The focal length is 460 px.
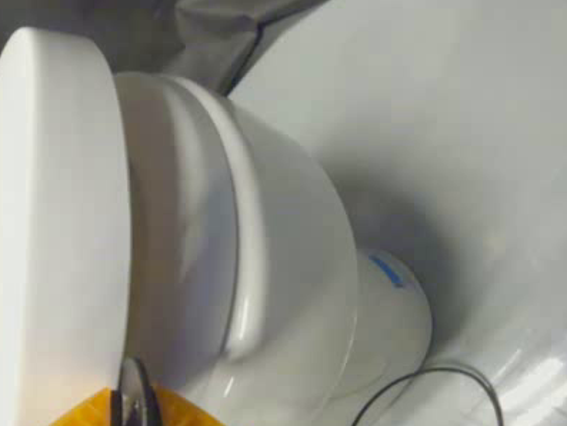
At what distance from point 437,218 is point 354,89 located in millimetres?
293

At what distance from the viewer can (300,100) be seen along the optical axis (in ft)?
2.665

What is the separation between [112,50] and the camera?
0.819 m

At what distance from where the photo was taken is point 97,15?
29.72 inches

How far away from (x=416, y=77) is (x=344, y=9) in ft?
0.876

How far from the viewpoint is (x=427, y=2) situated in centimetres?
63.6

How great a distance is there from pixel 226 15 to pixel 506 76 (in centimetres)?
58.3

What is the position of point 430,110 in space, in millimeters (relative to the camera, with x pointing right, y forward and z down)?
(212, 599, -154)

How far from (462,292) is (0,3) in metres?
0.895

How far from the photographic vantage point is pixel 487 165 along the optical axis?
1.697ft

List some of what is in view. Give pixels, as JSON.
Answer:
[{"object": "smooth white oval toilet lid", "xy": [39, 246]}, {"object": "white ceramic bowl", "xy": [289, 275]}]

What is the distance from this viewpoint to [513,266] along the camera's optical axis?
460 mm

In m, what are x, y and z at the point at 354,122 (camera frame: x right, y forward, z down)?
(0.117, 0.699, -0.157)

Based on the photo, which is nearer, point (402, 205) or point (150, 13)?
point (402, 205)

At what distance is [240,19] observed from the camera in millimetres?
863

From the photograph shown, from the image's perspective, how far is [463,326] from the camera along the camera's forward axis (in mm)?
479

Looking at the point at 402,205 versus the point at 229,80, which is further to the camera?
the point at 229,80
